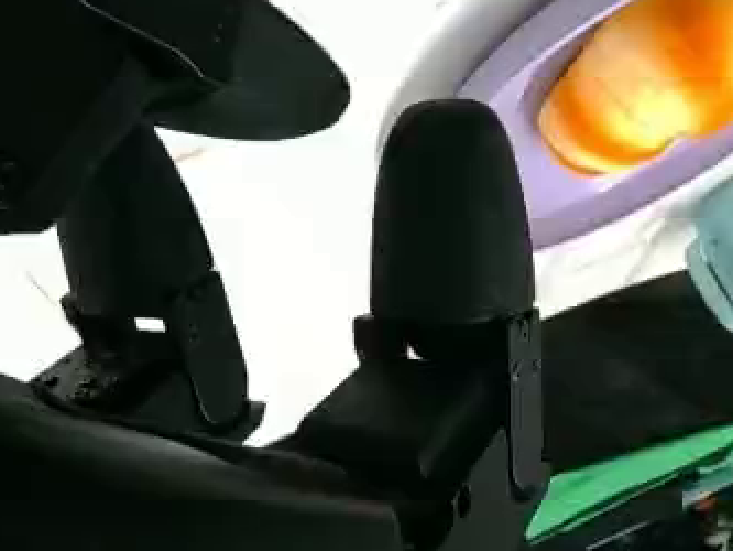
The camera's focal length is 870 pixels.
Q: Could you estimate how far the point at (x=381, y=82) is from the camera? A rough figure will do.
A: 28 cm
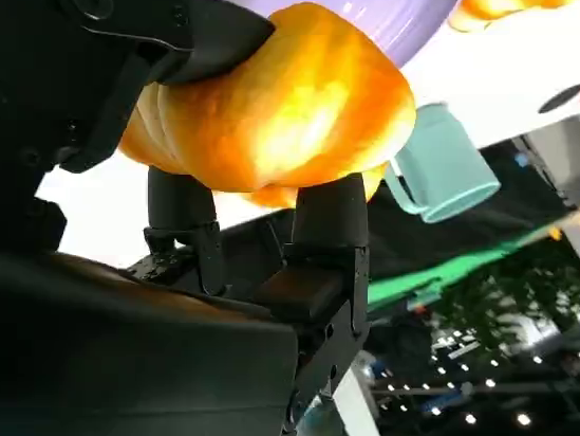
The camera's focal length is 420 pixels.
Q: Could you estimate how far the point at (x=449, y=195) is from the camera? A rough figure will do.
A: 36 cm
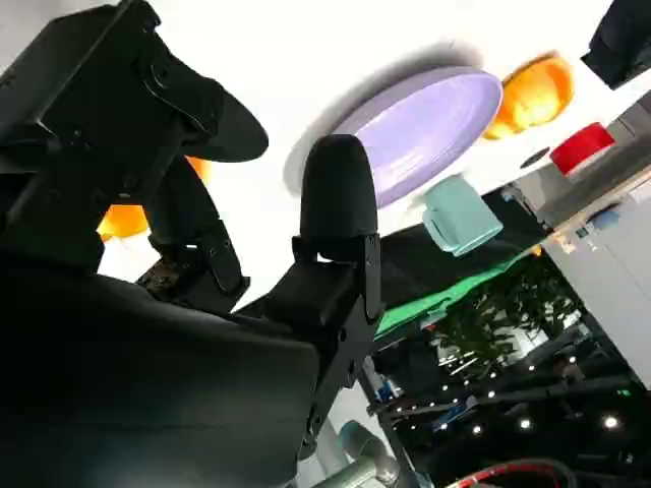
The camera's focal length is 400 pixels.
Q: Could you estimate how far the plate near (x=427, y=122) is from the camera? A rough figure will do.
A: 35 cm
